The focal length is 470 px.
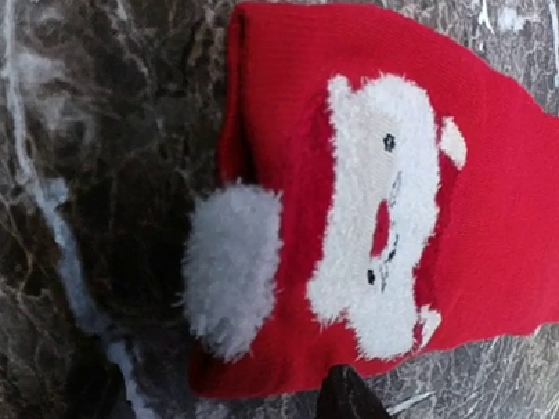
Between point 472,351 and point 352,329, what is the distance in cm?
8.7

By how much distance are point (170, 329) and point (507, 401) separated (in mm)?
179

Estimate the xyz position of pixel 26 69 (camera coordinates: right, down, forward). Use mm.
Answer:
(-40, -23, 66)

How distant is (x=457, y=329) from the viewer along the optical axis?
0.426ft

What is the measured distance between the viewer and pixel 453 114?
0.109 m

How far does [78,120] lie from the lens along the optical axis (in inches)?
2.86

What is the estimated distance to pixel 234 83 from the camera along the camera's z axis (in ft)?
0.263

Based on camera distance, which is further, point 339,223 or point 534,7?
point 534,7

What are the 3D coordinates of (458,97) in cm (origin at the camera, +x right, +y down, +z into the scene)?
(4.4, -2.7, 10.8)

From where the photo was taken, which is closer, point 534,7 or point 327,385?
point 327,385

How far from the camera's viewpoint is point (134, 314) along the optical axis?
0.283 feet

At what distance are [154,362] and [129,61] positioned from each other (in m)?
0.059

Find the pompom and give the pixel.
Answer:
(231,268)

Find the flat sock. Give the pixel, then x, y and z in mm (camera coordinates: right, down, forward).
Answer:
[483, 206], at (56, -1, 122)

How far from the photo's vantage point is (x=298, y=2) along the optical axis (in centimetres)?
8.9

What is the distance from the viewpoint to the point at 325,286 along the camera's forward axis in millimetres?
94

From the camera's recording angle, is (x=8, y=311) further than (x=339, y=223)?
No

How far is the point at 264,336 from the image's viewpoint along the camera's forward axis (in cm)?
8.3

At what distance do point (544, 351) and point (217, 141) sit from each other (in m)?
0.203
